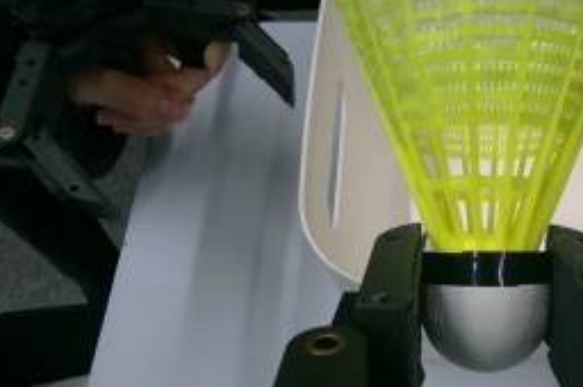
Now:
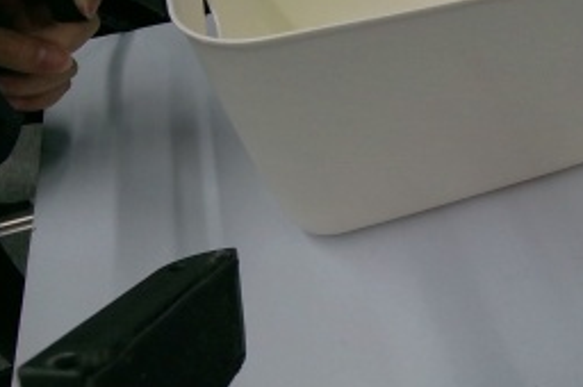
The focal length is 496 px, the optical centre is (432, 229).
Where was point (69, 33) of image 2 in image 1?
[194, 80]
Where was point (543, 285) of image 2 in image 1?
out of view
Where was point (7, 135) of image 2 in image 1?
[112, 154]
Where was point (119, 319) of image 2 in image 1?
on the gripper
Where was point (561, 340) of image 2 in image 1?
out of view
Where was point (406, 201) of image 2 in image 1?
hidden
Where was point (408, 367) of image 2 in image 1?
out of view
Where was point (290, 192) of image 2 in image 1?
hidden
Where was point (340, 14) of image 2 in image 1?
hidden
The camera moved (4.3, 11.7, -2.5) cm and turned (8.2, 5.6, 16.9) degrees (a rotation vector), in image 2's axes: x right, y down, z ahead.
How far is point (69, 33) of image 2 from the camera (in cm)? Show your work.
Same point in image 1: (194, 80)
Lens distortion: small
Corrected for the turn = (194, 80) rotated by (-8.2, -5.6, -16.9) degrees = (114, 232)
Shift in y = 232 - 33 = 199 px
Pixels from centre = 232 - 229 = 3 px
Depth = (focal length × move down - pixels from centre × move ahead) / shift = (496 × 11.7 - 3 × (-2.5)) / 199 = (5803.2 - (-7.5)) / 199 = 5810.7 / 199 = 29.2 cm
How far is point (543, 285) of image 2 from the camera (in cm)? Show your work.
Same point in image 1: out of view, so can't triangulate
Depth ≈ 28.3 cm
